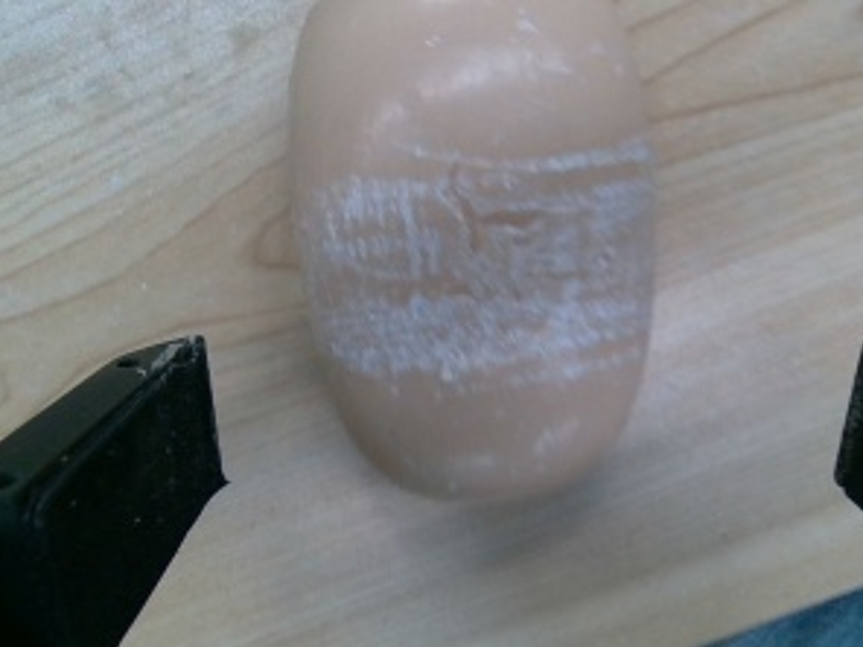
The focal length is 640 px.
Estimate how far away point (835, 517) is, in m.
0.15
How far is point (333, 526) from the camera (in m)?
0.14
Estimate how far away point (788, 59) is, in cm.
11.3
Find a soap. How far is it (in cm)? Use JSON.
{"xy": [470, 231], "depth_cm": 9.2}
